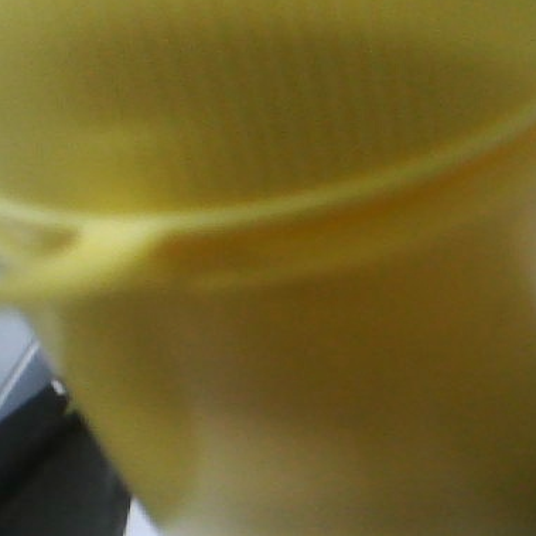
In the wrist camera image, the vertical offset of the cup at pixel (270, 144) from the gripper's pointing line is 3.7 cm up.
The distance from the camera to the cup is 13.3 cm.
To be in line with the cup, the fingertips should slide 1.5 cm to the left.
